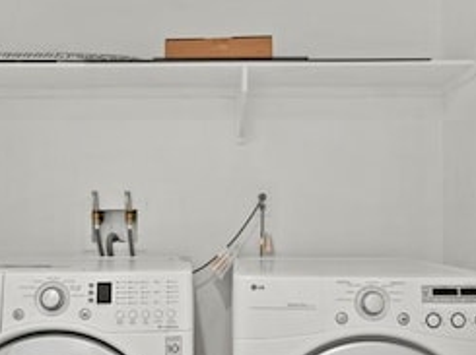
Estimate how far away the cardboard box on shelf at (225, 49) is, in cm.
195.0
